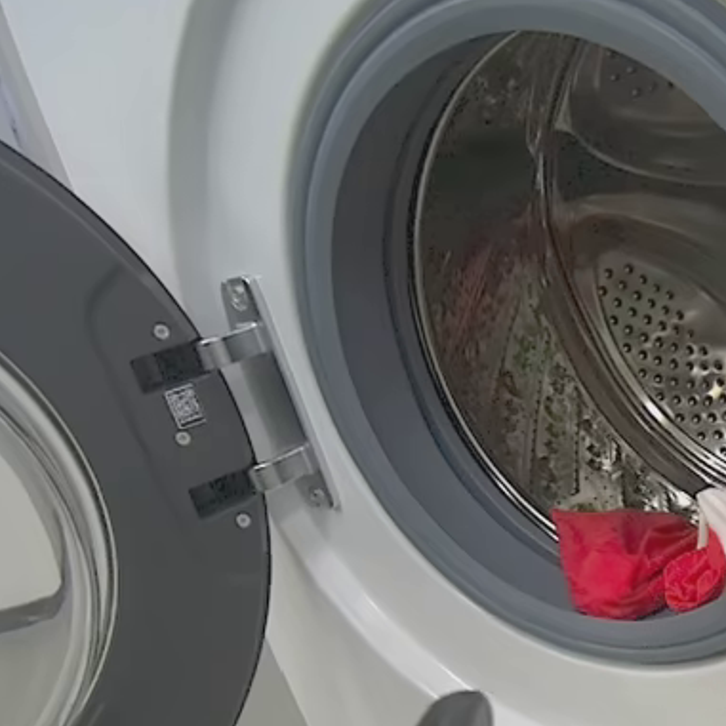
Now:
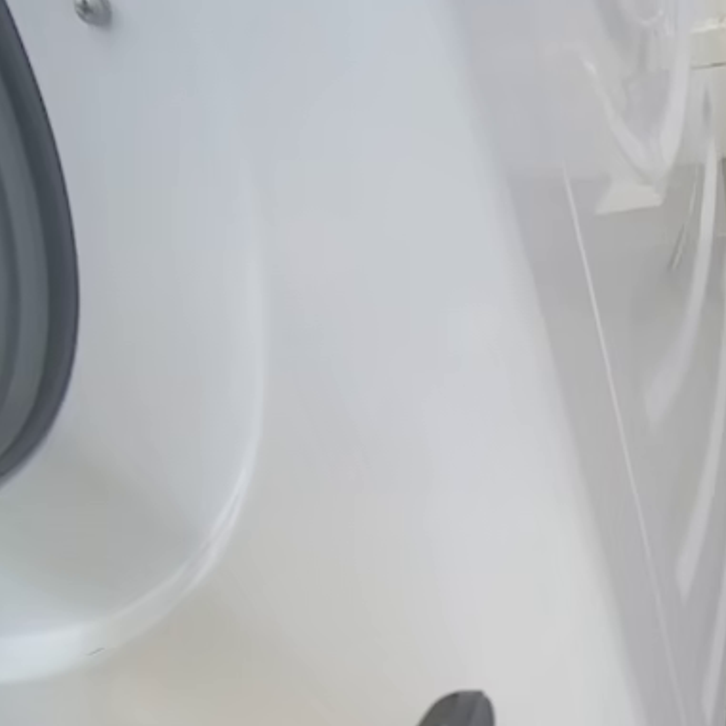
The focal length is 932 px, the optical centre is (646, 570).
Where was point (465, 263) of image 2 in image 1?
out of view
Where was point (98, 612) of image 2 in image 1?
out of view
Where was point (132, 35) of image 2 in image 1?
out of view
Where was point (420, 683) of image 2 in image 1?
out of view
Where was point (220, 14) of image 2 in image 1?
out of view
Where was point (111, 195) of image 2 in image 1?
out of view
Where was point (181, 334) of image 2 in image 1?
out of view
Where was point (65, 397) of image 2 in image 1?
out of view
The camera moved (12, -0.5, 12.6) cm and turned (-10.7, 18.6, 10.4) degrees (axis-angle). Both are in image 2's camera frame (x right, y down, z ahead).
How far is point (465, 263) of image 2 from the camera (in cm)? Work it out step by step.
In image 1: out of view, so can't triangulate
Depth by eye: about 22.8 cm
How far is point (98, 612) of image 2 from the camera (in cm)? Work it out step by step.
In image 1: out of view, so can't triangulate
Depth by eye: about 35.8 cm
